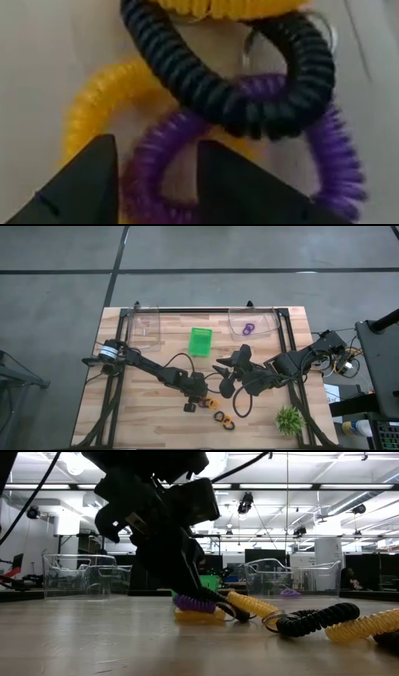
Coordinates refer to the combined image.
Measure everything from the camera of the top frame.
Question: Need depth of the purple spring keychain at pixel (296, 153) from the camera.
Answer: 13.4cm

Question: How much distance separates the camera from the point at (345, 85)?
Answer: 14.2cm

Question: I want the one farther from the camera, the point at (258, 120) or the point at (204, 23).
Answer: the point at (204, 23)

Question: i need the depth for the point at (61, 46)
Answer: 12.1cm

